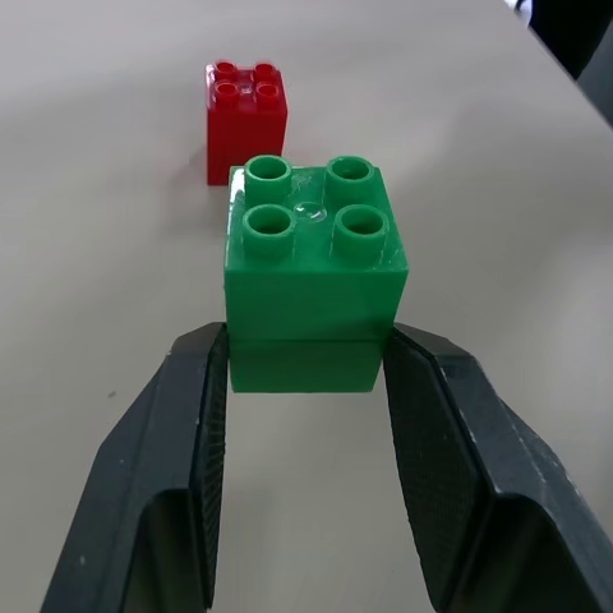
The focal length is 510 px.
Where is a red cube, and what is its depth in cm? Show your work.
Pixel: (245, 113)
Opposite edges: (207, 123), (286, 123)
Size in pixels = 286 − 207 = 79 px
Actual size ≈ 3.2 cm
Depth = focal length × actual size ÷ size in pixels = 510 × 3.2 ÷ 79 = 20.7 cm
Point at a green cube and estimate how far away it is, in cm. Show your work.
Pixel: (312, 272)
Opposite edges: (225, 274), (408, 274)
Size in pixels = 408 − 225 = 183 px
Actual size ≈ 3.1 cm
Depth = focal length × actual size ÷ size in pixels = 510 × 3.1 ÷ 183 = 8.6 cm
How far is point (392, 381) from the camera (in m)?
0.092
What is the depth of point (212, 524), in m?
0.066
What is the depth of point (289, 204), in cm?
9.6
